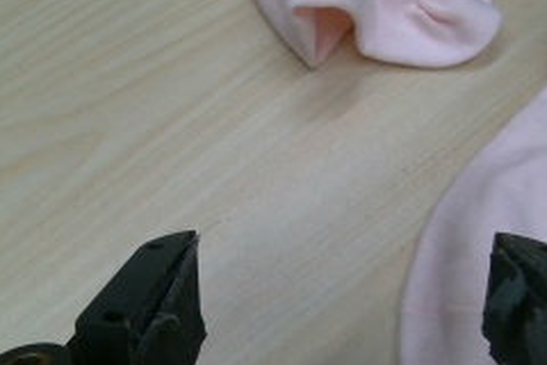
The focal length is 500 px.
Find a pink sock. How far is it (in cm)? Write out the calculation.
Location: (420, 12)
Edges: (267, 18), (500, 18)
Size in pixels = 500 - 267 = 233 px
True size: about 8.9 cm
Distance from the camera = focal length * true size / size in pixels = 500 * 8.9 / 233 = 19.1 cm
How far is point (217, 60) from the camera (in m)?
0.194
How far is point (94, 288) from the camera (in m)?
0.157
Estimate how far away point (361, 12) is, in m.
0.174
